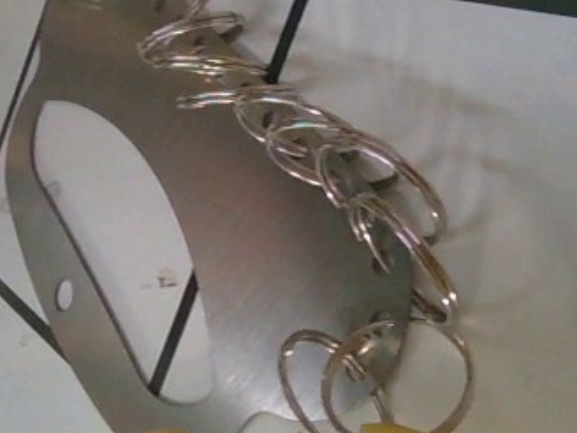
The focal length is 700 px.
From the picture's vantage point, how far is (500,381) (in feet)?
0.33

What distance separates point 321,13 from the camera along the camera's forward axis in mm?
133

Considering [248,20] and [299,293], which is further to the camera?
[248,20]

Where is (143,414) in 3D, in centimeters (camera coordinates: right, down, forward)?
(-3.1, 4.2, 14.5)

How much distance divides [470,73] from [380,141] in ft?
0.06

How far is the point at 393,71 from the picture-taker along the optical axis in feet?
0.40

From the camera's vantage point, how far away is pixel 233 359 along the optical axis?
13.2 cm

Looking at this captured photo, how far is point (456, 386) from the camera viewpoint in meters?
0.10

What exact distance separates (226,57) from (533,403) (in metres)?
0.09

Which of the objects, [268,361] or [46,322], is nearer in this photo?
[268,361]

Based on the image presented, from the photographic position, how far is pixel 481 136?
10.8 cm

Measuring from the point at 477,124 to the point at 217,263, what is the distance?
0.189 ft

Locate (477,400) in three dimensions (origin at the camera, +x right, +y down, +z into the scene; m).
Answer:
(0.027, 0.026, 0.101)

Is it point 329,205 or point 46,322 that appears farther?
point 46,322

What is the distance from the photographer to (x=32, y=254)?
184 mm

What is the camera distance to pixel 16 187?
195 mm

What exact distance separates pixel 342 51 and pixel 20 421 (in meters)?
0.12

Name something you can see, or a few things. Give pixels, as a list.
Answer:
- keyring (278, 270)
